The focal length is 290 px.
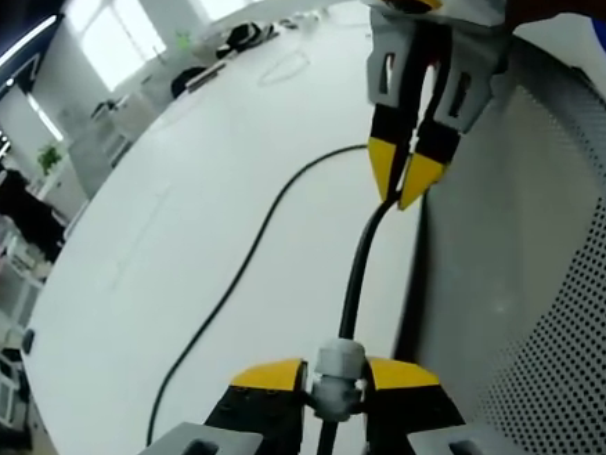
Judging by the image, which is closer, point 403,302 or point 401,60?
point 401,60

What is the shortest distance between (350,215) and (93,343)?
571mm

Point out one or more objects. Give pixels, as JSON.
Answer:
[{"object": "cable gland", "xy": [339, 372]}]

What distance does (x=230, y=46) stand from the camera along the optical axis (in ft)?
4.423

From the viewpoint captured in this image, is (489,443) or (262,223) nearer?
(489,443)

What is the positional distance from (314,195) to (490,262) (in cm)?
26.4

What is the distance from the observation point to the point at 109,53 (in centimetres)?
264.4

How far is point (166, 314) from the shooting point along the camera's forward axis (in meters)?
0.418

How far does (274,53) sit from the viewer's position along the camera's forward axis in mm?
1051

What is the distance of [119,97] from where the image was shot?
10.610ft

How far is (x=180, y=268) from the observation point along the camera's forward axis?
0.466 m

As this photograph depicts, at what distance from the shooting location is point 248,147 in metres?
0.612

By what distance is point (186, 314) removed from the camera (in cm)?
40.1

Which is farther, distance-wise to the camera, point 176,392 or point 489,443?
point 176,392

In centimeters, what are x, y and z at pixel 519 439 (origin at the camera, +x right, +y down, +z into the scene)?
(18.9, 19.5, 15.6)

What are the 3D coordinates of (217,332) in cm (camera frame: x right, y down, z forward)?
(-11.5, 13.8, 36.0)

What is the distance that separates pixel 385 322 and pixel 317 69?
0.723 meters

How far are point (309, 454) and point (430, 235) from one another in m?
0.278
